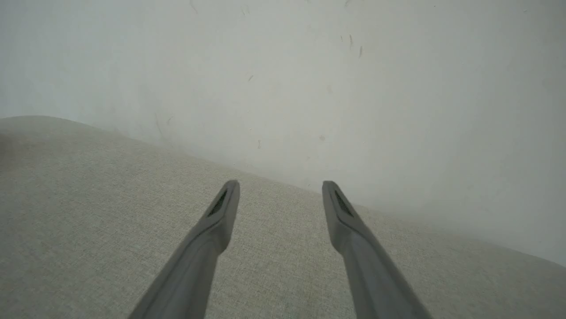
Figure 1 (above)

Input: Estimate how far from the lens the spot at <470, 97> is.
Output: 11.7 inches.
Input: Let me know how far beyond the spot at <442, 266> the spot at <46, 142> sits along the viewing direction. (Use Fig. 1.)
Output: 4.7 inches.
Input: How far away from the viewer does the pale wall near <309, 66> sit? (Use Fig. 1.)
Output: 14.0 inches.
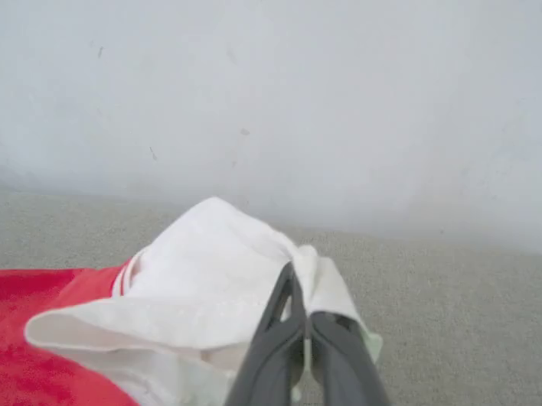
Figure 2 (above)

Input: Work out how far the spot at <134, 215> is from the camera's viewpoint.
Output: 16.4 inches.
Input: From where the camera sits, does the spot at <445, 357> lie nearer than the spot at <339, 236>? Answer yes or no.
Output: Yes.
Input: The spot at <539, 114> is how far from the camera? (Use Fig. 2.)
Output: 14.5 inches.
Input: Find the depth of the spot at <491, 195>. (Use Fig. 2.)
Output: 17.5 inches.
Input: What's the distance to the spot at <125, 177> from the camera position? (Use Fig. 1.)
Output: 11.3 inches.
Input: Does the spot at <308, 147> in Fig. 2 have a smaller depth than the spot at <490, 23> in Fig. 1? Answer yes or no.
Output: No.
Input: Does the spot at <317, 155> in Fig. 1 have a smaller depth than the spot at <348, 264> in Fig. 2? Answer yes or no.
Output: No.
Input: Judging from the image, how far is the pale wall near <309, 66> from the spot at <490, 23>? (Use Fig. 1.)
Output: 9.4 inches.
